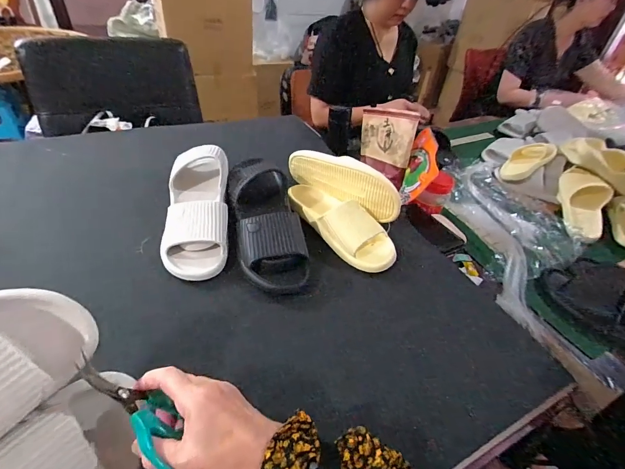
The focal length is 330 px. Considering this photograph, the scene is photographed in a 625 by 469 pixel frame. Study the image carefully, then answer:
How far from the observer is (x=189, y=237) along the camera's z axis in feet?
1.841

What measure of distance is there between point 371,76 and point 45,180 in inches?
44.37

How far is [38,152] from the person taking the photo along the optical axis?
78.0 centimetres

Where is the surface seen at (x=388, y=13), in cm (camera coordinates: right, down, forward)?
(27.3, -79.9, 119.5)

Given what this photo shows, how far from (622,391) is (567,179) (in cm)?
73.6

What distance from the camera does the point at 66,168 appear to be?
2.496ft

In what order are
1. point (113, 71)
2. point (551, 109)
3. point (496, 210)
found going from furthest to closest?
point (551, 109) → point (113, 71) → point (496, 210)

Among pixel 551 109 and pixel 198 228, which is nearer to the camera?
pixel 198 228

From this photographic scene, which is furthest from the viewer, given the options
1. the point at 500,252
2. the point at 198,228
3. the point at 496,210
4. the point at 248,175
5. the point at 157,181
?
the point at 496,210

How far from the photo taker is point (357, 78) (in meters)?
1.330

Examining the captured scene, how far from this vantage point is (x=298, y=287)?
0.523 m

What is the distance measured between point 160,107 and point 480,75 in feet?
7.040

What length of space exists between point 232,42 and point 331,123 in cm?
149.1

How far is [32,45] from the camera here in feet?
3.358

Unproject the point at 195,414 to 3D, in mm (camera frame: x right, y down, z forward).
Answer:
(-100, 153, 281)

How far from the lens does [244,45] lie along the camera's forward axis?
6.913 ft

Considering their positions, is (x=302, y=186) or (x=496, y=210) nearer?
(x=302, y=186)

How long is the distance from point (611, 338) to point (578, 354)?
0.062 m

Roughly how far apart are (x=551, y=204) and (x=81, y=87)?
5.322 ft

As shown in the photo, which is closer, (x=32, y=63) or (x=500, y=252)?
(x=500, y=252)

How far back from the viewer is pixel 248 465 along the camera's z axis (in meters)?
0.273

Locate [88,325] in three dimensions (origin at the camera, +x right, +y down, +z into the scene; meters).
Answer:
(-0.217, 0.089, 0.320)

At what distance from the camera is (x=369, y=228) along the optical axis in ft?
2.029
